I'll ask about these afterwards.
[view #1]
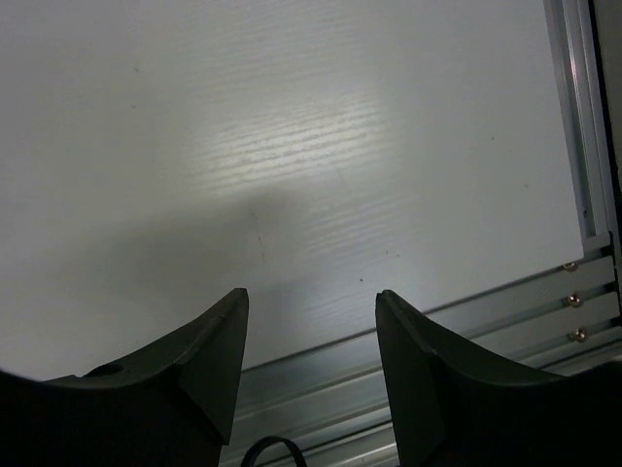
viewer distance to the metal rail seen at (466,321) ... 26.8 centimetres
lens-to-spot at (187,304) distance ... 23.0 centimetres
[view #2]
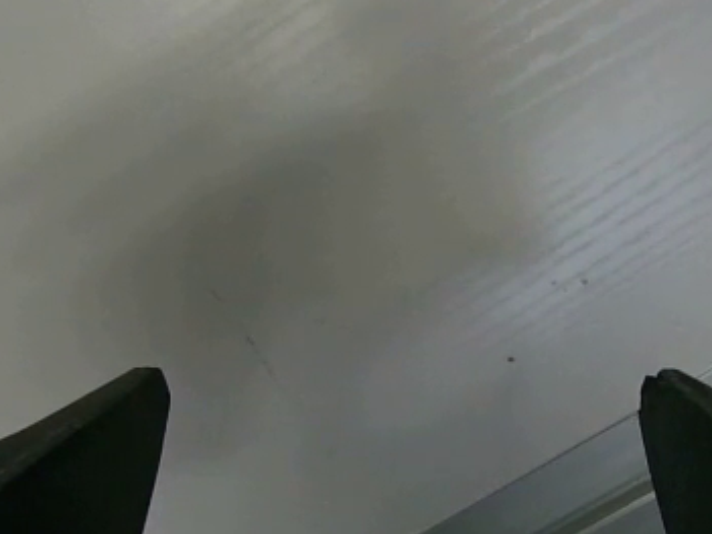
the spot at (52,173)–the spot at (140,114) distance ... 2.7 centimetres
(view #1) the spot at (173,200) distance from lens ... 22.1 centimetres
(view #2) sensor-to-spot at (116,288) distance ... 20.6 centimetres
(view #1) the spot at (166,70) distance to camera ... 21.2 centimetres
